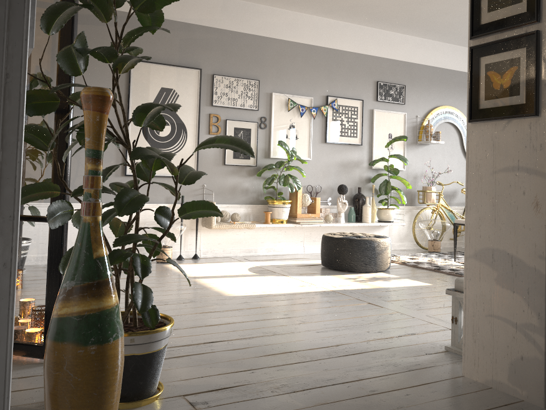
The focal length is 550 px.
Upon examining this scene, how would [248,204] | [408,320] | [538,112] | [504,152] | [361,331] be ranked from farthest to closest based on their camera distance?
[248,204] > [408,320] > [361,331] > [504,152] > [538,112]

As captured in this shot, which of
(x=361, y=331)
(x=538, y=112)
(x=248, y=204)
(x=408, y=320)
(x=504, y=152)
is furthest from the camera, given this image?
(x=248, y=204)

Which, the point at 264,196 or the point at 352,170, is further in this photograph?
the point at 352,170

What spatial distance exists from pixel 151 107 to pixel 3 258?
1006 millimetres

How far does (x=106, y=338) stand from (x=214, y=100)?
195 inches

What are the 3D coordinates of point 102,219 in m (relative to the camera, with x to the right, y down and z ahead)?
(-0.70, 0.06, 2.28)

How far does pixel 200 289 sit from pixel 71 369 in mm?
3000

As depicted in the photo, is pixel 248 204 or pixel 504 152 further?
pixel 248 204

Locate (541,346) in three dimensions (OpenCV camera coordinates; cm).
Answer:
(108, 57, 228)

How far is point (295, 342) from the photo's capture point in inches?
122

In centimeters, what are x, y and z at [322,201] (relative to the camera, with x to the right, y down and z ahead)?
(61, -4, 680)

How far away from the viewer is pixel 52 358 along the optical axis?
152cm

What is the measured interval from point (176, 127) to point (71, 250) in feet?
12.8

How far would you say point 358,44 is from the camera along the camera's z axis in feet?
23.6

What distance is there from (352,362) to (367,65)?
530 centimetres

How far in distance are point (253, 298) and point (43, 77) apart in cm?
248

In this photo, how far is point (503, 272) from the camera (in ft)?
7.97

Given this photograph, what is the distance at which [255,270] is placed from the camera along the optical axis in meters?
5.50

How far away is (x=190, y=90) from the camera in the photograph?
609 centimetres

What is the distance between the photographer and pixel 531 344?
2.32m

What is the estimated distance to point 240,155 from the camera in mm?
6432

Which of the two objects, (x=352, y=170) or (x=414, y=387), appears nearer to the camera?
(x=414, y=387)

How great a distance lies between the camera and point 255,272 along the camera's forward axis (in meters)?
5.39
